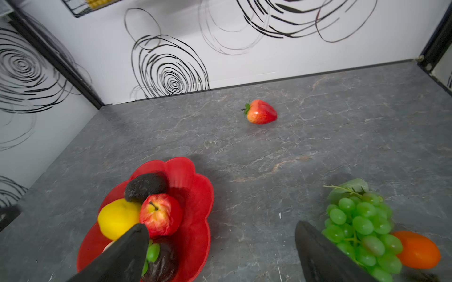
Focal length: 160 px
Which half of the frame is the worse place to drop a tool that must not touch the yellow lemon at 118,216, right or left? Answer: left
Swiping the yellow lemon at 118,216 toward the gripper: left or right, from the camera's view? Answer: right
